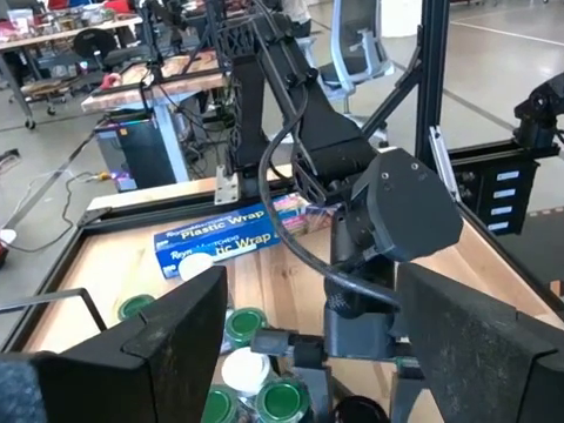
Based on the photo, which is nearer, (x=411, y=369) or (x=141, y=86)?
(x=411, y=369)

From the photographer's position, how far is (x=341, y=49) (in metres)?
2.311

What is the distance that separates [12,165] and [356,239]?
14.398ft

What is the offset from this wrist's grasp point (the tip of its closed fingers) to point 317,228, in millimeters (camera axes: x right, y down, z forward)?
(56, 11, 581)

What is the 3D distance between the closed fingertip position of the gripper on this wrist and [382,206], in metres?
0.152

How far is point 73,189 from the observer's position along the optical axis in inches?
117.42

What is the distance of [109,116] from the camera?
238.4 cm

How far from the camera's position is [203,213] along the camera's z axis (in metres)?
0.782

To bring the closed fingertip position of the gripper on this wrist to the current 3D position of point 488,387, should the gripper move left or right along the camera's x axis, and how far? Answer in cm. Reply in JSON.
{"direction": "right", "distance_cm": 2.9}

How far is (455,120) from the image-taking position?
110.37 inches

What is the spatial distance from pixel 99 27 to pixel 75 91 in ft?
3.903

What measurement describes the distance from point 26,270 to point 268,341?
2.340 m

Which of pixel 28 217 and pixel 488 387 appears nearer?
pixel 488 387

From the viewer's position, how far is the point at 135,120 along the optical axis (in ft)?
7.598

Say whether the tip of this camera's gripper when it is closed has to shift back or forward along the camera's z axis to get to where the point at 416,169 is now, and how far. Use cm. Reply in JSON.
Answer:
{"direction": "forward", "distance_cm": 15.1}

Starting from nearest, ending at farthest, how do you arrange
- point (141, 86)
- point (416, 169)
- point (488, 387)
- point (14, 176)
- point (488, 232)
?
1. point (488, 387)
2. point (416, 169)
3. point (488, 232)
4. point (141, 86)
5. point (14, 176)

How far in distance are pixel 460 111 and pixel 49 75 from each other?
4.753 m

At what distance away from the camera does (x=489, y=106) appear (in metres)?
2.915

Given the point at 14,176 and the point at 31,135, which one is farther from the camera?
the point at 31,135

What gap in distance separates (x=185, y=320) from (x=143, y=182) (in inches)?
105.36

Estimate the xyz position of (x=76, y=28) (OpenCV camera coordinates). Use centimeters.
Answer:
(-223.4, -199.0, 407.4)

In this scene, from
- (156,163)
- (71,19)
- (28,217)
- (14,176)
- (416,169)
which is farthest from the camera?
(71,19)

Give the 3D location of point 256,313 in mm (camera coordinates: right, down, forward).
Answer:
(-27, 107, 398)

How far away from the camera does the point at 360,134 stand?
35.4 cm

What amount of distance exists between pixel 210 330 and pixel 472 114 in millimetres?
3189

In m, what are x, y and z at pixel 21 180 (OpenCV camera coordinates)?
(-2.323, -0.278, 3.319)

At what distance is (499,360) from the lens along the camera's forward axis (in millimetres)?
64
